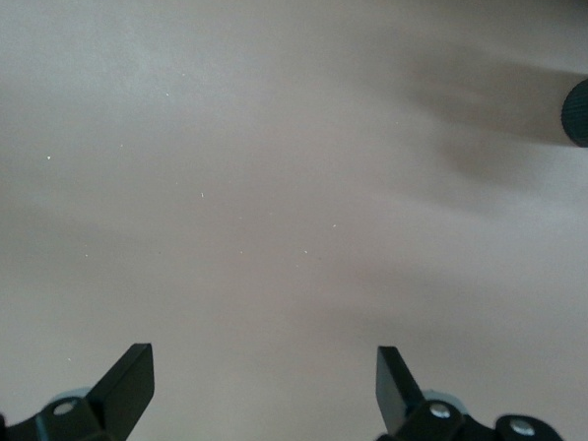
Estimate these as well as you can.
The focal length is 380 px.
* **depth to the spot at pixel (x=181, y=198):** 21 in
* **the spot at pixel (x=181, y=198) distance from the spot at pixel (x=404, y=422):** 19 in
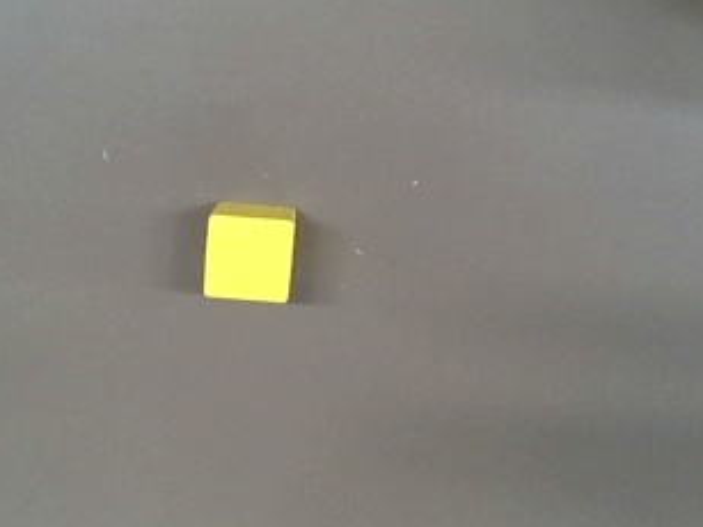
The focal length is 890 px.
* **depth to the spot at pixel (x=35, y=3):** 20 in
* **the spot at pixel (x=440, y=232) distance from the spot at pixel (x=303, y=399):** 6 in
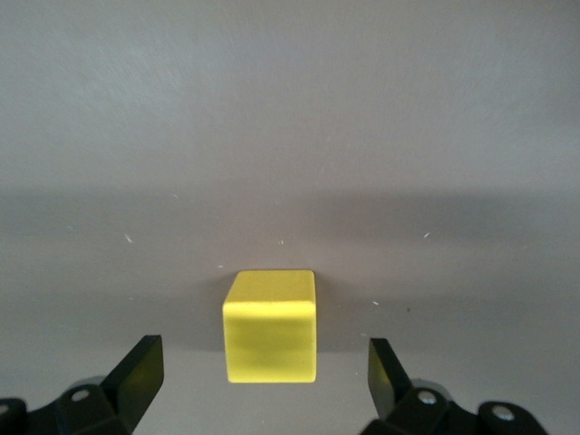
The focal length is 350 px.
* **depth to the spot at pixel (x=55, y=18):** 8 in
* **the spot at pixel (x=44, y=323) distance from the spot at pixel (x=288, y=253):** 7 in
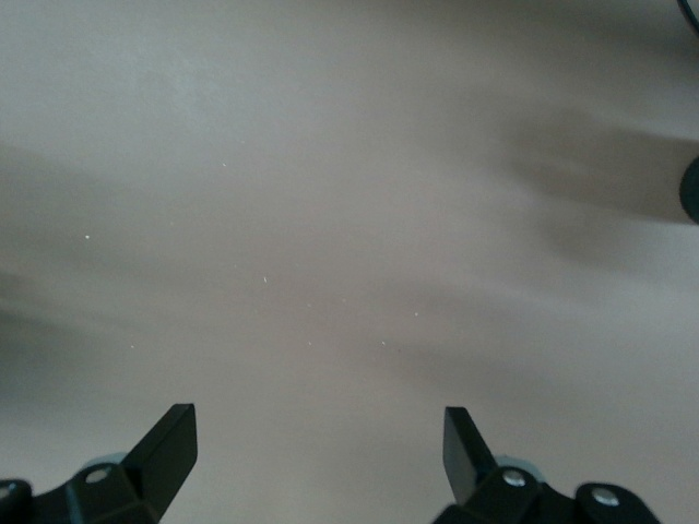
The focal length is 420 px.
* **depth to the spot at pixel (x=647, y=274):** 20 in
* **the spot at pixel (x=331, y=388) distance from the spot at pixel (x=643, y=348):** 16 in
